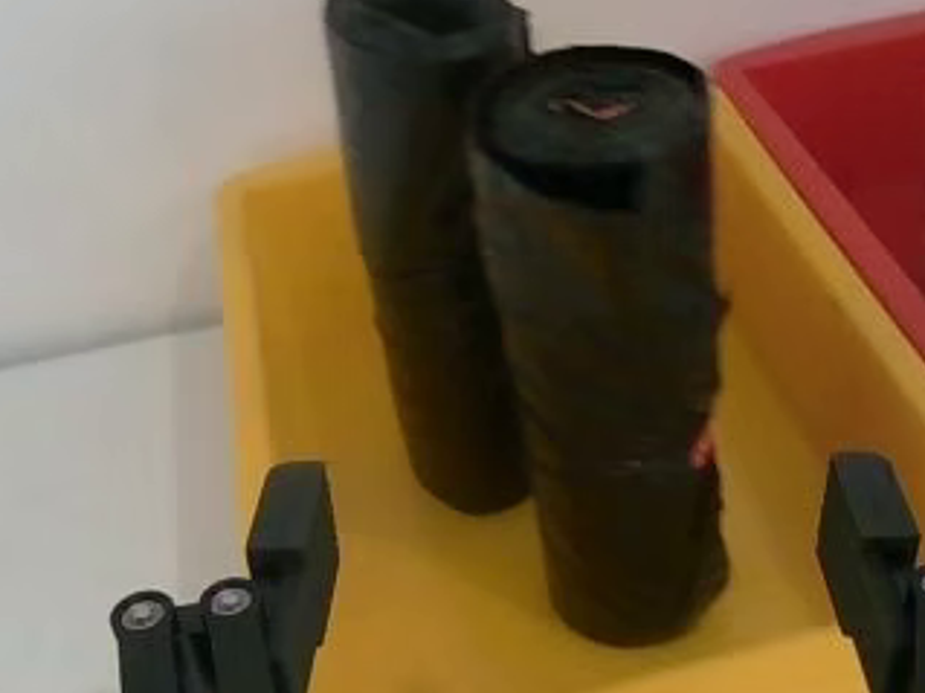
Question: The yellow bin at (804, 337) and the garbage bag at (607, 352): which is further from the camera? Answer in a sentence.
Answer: Of the yellow bin at (804, 337) and the garbage bag at (607, 352), the one sitting further away is the yellow bin.

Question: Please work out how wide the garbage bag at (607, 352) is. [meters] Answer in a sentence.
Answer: To fit around the garbage bag at (607, 352), the fingers should spread 0.047 m.

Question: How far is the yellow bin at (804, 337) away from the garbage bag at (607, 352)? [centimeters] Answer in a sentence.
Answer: Going straight from the yellow bin at (804, 337) to the garbage bag at (607, 352) covers 13.4 cm.

